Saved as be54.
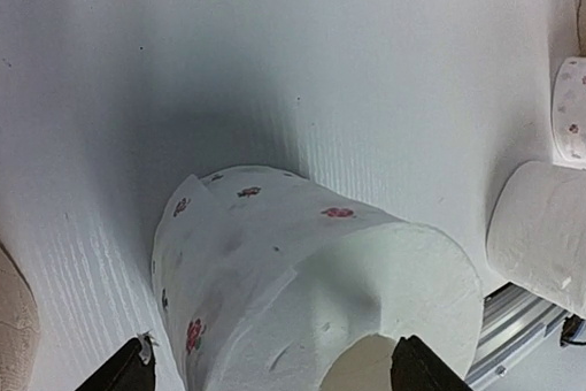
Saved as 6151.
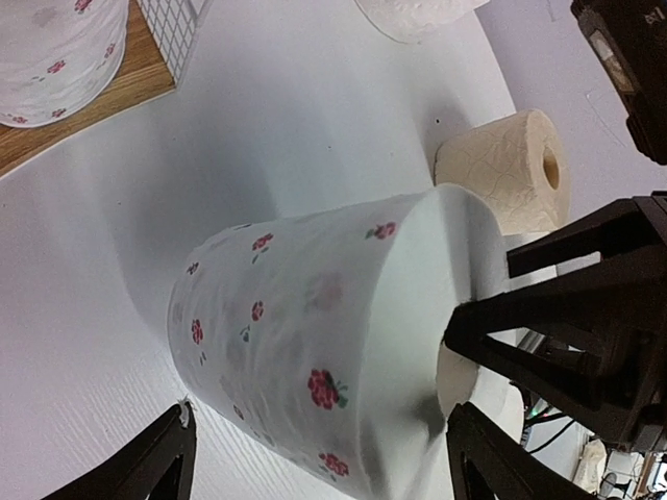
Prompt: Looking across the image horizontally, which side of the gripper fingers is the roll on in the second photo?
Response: right

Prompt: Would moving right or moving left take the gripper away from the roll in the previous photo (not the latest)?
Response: left

